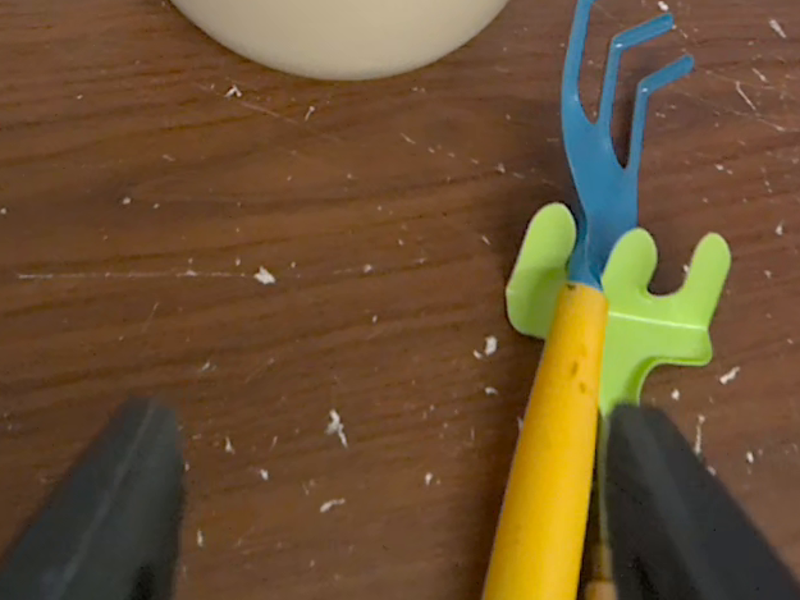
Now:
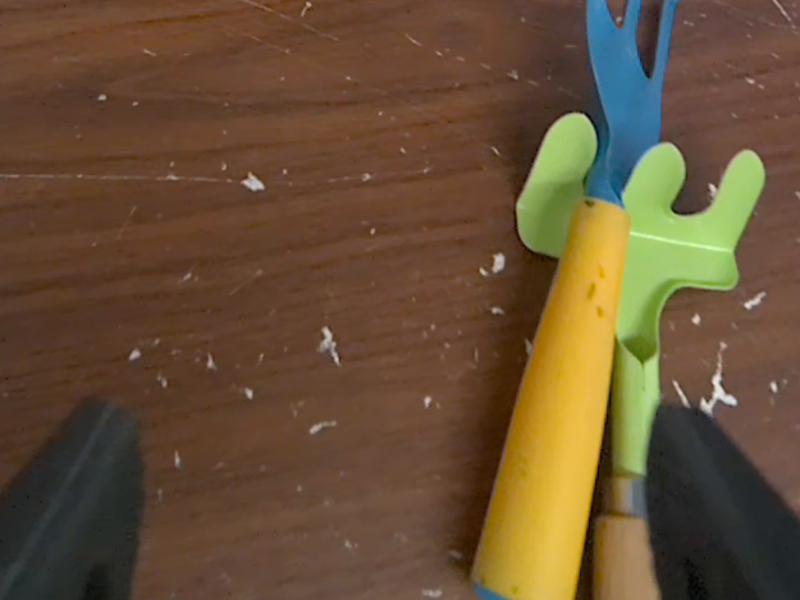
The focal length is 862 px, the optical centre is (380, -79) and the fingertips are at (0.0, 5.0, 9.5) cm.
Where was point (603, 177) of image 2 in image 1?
[583, 262]
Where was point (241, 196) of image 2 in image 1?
[254, 289]
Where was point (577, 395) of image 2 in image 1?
[565, 466]
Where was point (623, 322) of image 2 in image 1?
[605, 397]
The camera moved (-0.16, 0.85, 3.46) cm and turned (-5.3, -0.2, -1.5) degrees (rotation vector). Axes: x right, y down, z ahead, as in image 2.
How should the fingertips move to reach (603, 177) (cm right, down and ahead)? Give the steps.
In image 1: (583, 262)
Lens distortion: small
Without the rotation = (583, 262) rotated by (5.3, 0.2, 1.5) degrees = (572, 178)
Shift in x = 572 - 603 = -31 px
Pixels from centre = 572 - 380 = 192 px
Depth = (focal length * move right - pixels from centre * move ahead) / shift = (862 * (-0.16) - 192 * 3.46) / (-31) = (-137.92 - 664.32) / (-31) = -802.24 / (-31) = 25.9 cm
Right of the camera ≈ 6.7 cm
Down from the camera ≈ 7.2 cm
From the fingertips = (right, down, depth) - fingertips = (6.7, 7.2, 25.9) - (0.0, 5.0, 9.5) = (6.7, 2.2, 16.4) cm
Between the fingers? no
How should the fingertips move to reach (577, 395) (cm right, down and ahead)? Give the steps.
In image 1: (565, 466)
Lens distortion: small
Without the rotation = (565, 466) rotated by (5.3, 0.2, 1.5) degrees = (546, 365)
Shift in x = 546 - 577 = -31 px
Pixels from centre = 546 - 380 = 166 px
Depth = (focal length * move right - pixels from centre * move ahead) / shift = (862 * (-0.16) - 166 * 3.46) / (-31) = (-137.92 - 574.36) / (-31) = -712.28 / (-31) = 23.0 cm
Right of the camera ≈ 5.3 cm
Down from the camera ≈ 11.8 cm
From the fingertips = (right, down, depth) - fingertips = (5.3, 11.8, 23.0) - (0.0, 5.0, 9.5) = (5.3, 6.8, 13.5) cm
Between the fingers? no
